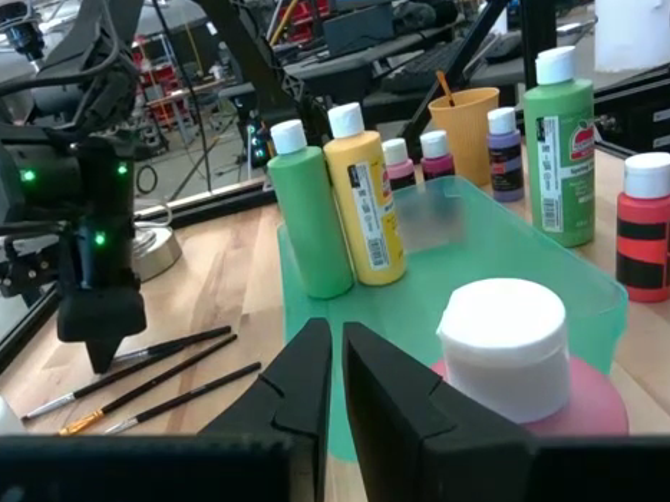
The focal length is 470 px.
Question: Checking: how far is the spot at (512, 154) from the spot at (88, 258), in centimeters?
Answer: 44.4 centimeters

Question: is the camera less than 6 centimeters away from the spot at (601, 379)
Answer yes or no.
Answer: No

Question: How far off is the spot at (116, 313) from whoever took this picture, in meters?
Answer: 0.369 meters

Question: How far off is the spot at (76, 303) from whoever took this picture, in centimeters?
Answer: 35.3 centimeters

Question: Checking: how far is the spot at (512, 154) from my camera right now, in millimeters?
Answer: 531 millimeters

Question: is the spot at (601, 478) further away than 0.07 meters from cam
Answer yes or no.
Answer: No

